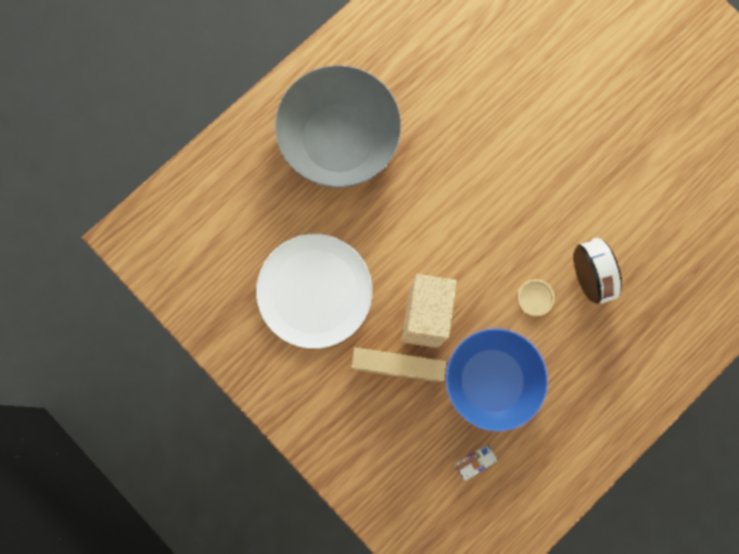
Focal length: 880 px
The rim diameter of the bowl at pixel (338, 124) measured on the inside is 17.0 cm.
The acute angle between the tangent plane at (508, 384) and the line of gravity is 90 deg.
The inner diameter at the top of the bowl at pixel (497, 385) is 13.0 cm.
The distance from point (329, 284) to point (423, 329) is 19.5 cm.
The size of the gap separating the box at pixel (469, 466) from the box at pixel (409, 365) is 10.1 cm.
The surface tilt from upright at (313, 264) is 90 deg.
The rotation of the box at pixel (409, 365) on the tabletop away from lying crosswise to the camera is 8 deg.
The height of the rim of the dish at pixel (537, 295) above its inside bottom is 0.7 cm.
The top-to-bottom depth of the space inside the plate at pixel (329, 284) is 1.0 cm.
